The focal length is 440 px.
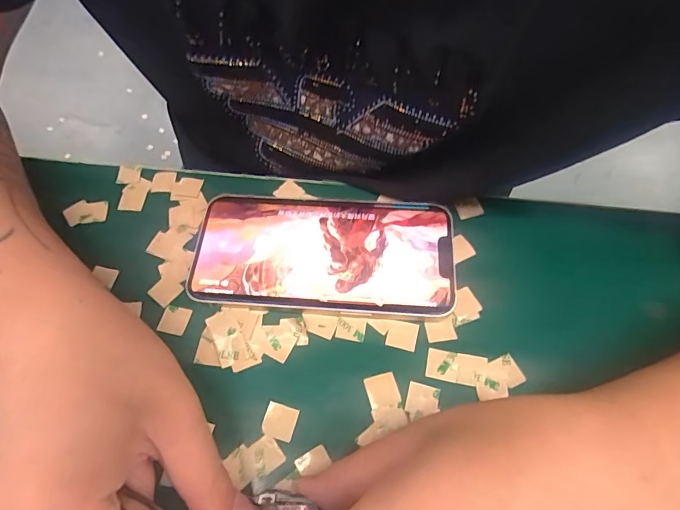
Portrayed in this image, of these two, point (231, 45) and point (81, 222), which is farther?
point (81, 222)

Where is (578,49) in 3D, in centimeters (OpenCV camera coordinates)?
(9.9, -8.6, 18.6)

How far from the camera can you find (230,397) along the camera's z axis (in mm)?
217

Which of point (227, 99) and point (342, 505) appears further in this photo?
point (227, 99)

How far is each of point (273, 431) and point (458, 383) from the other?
9.3 centimetres

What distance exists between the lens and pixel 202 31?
0.762 ft

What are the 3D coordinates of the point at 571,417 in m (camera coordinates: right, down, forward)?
(0.079, 0.055, 0.151)

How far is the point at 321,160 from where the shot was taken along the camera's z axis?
10.76 inches

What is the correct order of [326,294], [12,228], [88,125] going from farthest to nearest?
[88,125] > [326,294] > [12,228]

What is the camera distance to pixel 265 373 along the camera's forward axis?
0.222m

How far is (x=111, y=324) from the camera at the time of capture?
16.0cm

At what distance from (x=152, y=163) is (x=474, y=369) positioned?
124.6 centimetres

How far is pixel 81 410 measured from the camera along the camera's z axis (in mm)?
134

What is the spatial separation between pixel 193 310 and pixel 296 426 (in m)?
0.084

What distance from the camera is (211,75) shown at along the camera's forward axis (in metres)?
0.256

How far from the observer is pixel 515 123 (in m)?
0.223

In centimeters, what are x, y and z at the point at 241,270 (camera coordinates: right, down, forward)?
(-5.4, 0.9, 24.1)

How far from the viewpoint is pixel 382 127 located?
23.9 cm

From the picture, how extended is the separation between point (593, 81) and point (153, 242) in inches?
9.48

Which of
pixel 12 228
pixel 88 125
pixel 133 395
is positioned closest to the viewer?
pixel 133 395

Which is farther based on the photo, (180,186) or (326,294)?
(180,186)

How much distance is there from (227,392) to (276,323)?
0.138 ft
